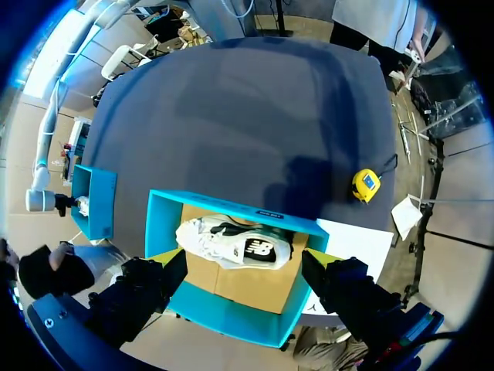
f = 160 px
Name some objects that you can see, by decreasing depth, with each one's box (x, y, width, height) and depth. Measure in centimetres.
- white sneaker: [176, 214, 116, 56]; 33.2 cm
- blue box: [145, 190, 184, 158]; 33.2 cm
- white paper sheet: [303, 220, 91, 95]; 32.4 cm
- yellow tape measure: [352, 154, 46, 49]; 29.7 cm

